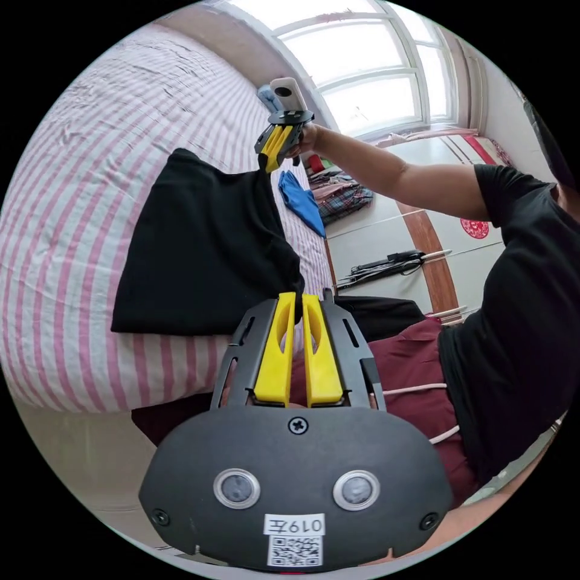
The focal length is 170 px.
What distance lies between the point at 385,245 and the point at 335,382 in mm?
1544

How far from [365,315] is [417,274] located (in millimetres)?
564

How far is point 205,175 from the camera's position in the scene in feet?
0.849

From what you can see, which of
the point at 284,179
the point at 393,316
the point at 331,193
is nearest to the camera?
the point at 284,179

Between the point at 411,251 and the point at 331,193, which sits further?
the point at 331,193

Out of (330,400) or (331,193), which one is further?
(331,193)

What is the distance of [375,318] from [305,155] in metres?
2.106

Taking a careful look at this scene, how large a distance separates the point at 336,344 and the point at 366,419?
4.0cm

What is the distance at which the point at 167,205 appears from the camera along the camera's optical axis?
19.7cm

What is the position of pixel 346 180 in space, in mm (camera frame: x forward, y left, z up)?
(1356, -501, 1059)

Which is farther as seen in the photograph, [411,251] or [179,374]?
[411,251]

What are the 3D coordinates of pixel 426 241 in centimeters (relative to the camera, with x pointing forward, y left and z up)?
(113.3, -112.3, 43.2)

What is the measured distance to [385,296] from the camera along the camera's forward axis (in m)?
1.276

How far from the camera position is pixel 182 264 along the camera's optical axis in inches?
8.01

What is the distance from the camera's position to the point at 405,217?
123.5 centimetres

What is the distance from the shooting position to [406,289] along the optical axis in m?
1.195

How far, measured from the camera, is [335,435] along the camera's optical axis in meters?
0.042

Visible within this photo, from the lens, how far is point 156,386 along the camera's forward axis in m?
0.154

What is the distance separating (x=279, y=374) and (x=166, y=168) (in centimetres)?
36.7

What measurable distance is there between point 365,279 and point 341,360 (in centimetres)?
142.8

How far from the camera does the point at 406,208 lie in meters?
1.234

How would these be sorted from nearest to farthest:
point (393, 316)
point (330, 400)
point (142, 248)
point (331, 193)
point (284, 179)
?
point (330, 400) < point (142, 248) < point (284, 179) < point (393, 316) < point (331, 193)

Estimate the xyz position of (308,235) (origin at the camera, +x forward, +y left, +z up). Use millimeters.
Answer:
(746, -68, 261)
